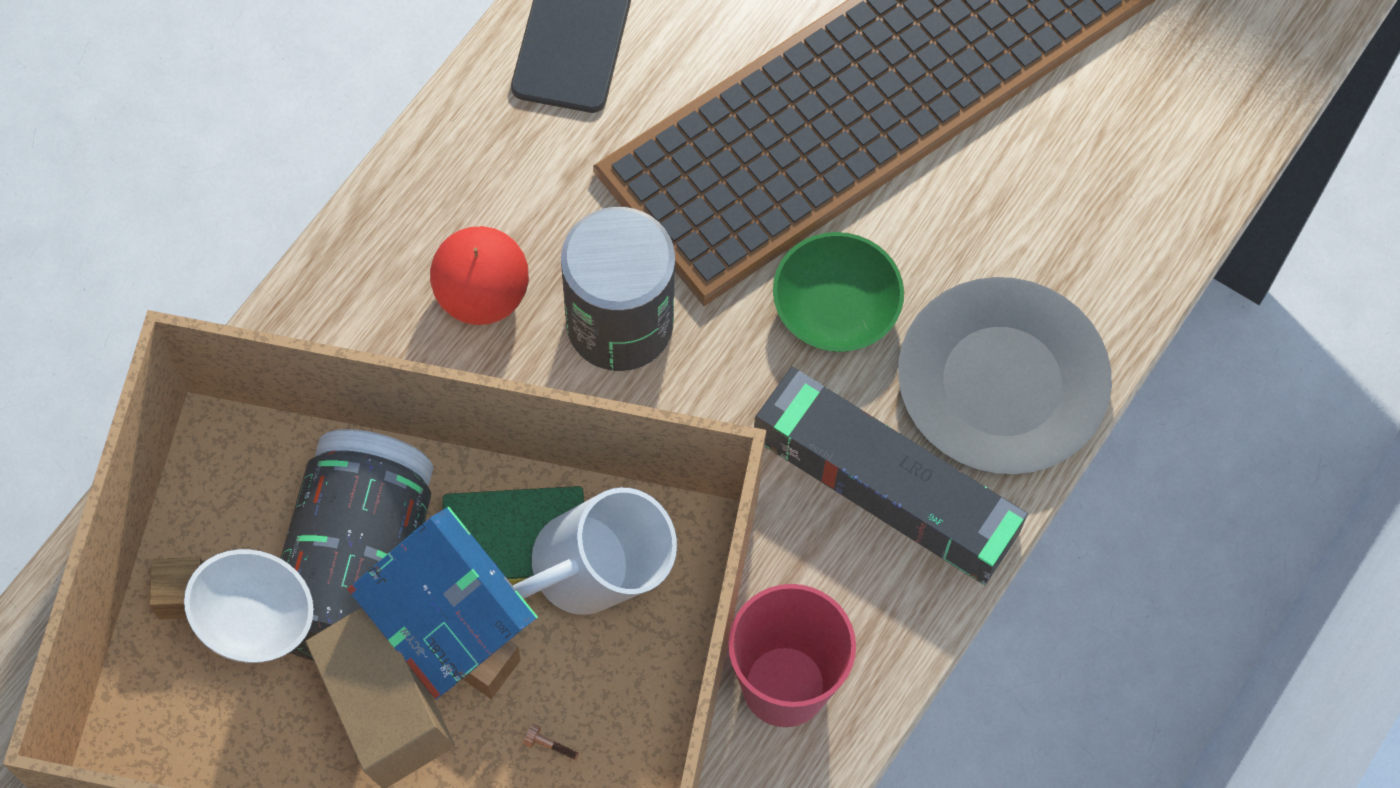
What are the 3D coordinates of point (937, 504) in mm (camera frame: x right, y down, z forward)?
(155, 72, 1600)

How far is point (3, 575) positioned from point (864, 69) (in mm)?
1172

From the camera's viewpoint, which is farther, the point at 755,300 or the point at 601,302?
the point at 755,300

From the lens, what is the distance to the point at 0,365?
2.56 metres

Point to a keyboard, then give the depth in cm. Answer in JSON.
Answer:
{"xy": [835, 121], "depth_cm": 173.5}

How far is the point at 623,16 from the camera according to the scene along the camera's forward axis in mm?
1775

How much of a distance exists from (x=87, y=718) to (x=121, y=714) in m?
0.02

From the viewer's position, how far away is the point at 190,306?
259.5cm

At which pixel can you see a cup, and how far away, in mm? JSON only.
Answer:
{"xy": [791, 652], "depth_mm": 1599}

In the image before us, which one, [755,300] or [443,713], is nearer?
[443,713]

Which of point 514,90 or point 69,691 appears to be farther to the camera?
point 514,90

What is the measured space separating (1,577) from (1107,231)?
4.199 feet

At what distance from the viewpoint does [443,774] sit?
61.64 inches

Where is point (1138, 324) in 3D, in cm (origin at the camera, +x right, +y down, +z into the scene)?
(30.3, -4.8, 169.8)

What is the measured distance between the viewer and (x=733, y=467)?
5.203 feet

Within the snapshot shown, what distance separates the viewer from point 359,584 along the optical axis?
1477mm

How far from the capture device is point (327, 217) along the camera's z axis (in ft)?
5.64

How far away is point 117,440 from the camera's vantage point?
1.52 meters

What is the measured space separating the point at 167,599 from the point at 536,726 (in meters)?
0.25
